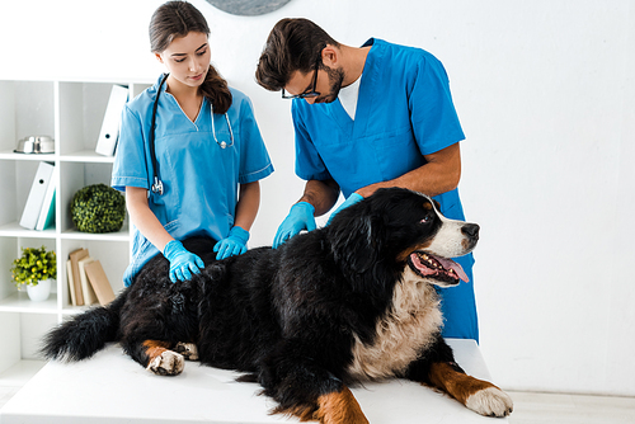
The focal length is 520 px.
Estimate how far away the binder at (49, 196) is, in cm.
317.4
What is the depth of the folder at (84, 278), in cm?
321.7
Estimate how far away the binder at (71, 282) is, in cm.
319.1
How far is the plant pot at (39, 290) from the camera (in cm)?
331.1
